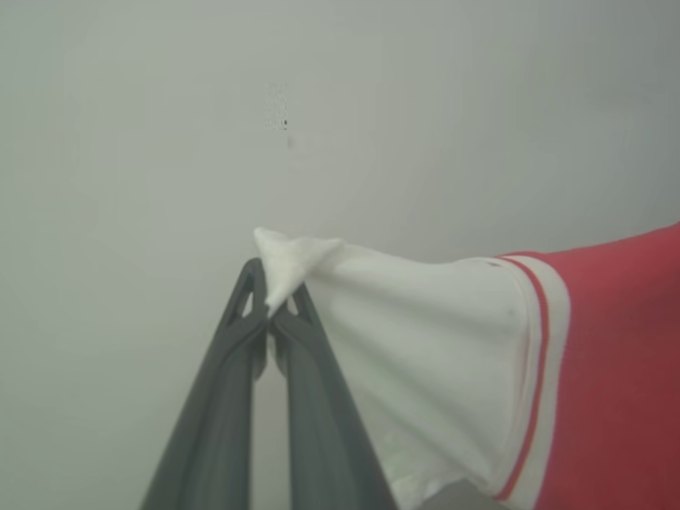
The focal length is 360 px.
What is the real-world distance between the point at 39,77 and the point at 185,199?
23.1 cm

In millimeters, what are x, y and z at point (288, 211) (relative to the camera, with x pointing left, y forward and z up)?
(71, 492, 60)

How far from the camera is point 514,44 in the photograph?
1.929 feet

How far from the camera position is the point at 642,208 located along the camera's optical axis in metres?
0.767

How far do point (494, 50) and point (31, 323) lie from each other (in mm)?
757

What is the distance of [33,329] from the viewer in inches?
15.40

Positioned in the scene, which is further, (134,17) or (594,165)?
(594,165)

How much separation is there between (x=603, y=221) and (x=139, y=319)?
0.814 m

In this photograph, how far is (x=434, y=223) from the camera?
0.585 metres

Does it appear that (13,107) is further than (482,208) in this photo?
No

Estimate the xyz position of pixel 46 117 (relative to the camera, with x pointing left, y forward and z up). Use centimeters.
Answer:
(34.4, 36.9, 16.2)

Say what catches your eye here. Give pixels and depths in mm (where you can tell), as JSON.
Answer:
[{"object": "pale plain wall", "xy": [35, 174], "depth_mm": 366}, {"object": "garment", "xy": [428, 344]}]

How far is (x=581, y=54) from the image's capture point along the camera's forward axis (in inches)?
25.36

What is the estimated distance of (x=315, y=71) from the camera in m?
0.480

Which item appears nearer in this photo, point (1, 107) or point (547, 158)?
point (1, 107)

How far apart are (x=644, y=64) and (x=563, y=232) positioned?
356mm

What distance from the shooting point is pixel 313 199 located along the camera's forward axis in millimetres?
503

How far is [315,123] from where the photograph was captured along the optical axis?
19.09 inches
